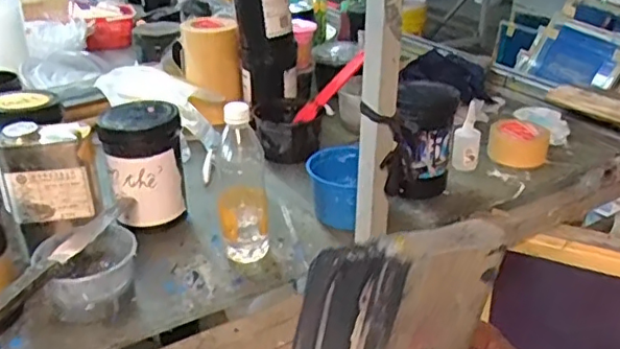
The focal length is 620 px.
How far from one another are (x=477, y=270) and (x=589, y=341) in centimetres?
68.8

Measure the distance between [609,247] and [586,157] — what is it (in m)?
0.169

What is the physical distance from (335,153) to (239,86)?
33.4 centimetres

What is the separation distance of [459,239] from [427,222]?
605mm

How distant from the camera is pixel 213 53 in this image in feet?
3.853

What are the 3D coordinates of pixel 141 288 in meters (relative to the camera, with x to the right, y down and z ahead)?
(-0.212, 0.144, 0.773)

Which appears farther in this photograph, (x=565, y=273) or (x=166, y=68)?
(x=166, y=68)

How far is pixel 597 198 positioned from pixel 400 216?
422mm

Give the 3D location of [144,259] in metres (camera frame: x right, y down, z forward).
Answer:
(-0.223, 0.115, 0.831)

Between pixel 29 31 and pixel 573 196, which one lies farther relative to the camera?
pixel 29 31

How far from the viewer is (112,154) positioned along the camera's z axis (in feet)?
2.721

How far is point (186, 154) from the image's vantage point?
3.506 ft

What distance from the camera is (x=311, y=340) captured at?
0.294m

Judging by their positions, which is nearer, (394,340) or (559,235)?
(394,340)

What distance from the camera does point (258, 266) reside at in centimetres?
81.8

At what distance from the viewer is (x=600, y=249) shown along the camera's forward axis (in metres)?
1.045

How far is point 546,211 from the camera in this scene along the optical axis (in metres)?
1.055

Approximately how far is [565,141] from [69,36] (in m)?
1.107

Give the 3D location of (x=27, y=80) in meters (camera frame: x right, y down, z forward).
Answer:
(-0.586, -0.194, 1.277)

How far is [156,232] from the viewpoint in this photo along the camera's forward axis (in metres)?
0.883

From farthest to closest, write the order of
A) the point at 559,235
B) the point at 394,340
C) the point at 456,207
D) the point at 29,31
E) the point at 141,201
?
the point at 29,31
the point at 559,235
the point at 456,207
the point at 141,201
the point at 394,340

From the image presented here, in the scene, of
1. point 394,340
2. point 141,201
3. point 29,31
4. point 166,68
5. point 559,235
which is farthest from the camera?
point 29,31

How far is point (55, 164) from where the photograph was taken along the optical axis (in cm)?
76.3
